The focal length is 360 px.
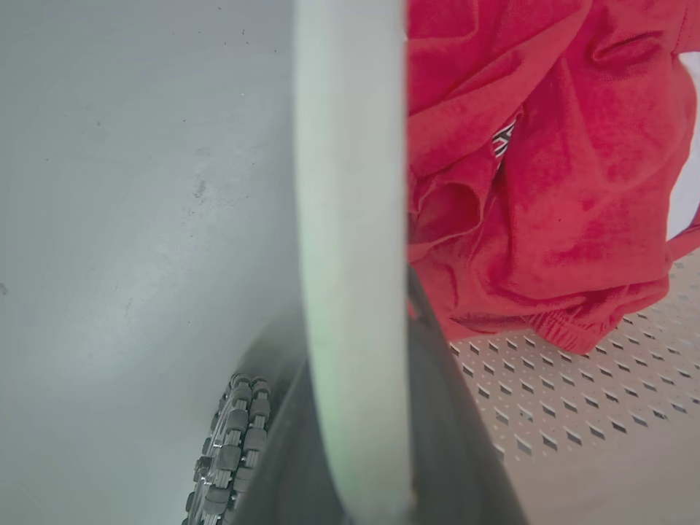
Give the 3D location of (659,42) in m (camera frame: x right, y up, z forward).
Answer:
(0.150, 0.107, 0.150)

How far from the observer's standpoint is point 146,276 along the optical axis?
230 mm

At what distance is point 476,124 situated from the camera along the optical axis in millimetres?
153

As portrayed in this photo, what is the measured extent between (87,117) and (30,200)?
5.9cm

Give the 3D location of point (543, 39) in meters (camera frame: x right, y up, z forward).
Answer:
(0.082, 0.096, 0.140)

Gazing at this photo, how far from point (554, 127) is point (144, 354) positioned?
0.279 m

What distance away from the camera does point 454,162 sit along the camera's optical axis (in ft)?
0.550

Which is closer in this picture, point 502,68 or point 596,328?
point 502,68

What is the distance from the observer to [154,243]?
0.225 m

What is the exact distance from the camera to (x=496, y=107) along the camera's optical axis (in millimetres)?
150

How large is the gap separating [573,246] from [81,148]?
272 millimetres

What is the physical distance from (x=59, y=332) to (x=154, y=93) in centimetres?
15.9

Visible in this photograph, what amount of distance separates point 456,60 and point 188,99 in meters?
0.145

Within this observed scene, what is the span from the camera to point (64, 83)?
197mm

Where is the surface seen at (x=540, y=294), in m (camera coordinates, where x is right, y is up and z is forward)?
(0.104, -0.018, 0.186)

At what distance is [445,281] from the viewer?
193 millimetres

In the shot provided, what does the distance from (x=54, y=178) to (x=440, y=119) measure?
0.212 metres

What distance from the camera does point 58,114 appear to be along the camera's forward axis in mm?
201

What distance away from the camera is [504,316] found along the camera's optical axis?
21.0 centimetres

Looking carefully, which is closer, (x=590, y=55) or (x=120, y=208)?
(x=590, y=55)

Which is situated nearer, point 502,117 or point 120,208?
point 502,117
